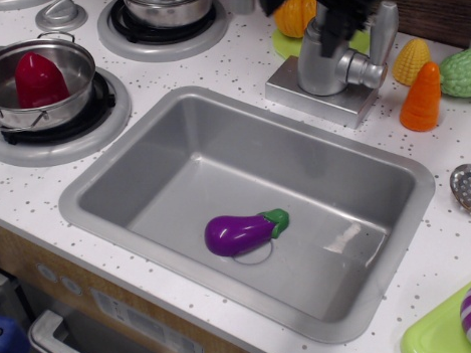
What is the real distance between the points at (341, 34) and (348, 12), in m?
0.02
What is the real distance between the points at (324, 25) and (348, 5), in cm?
2.3
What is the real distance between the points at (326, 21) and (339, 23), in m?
0.01
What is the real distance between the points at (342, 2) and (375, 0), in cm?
2.3
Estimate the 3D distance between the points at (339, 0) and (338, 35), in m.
0.02
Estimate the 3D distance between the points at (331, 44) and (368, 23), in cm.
3.1
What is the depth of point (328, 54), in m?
0.41
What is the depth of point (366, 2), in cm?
35.1
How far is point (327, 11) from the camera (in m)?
0.37
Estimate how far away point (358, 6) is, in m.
0.37
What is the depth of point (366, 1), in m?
0.35
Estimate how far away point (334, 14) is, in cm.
36.7
